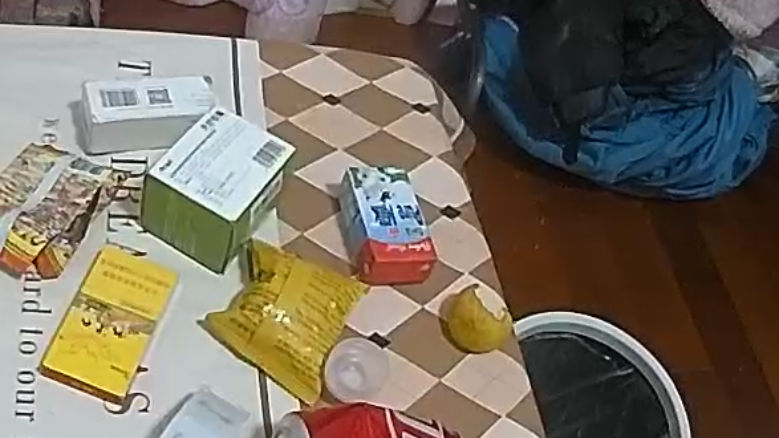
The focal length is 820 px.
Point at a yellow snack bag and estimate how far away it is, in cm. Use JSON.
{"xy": [291, 301], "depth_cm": 50.9}
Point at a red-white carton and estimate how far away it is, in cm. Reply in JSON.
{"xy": [385, 224], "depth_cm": 57.9}
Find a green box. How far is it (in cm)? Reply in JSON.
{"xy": [218, 187], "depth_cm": 51.6}
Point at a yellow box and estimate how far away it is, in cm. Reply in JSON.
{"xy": [110, 321], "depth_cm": 48.6}
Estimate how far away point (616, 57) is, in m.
1.222
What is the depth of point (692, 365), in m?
1.259
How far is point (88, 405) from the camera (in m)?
0.464
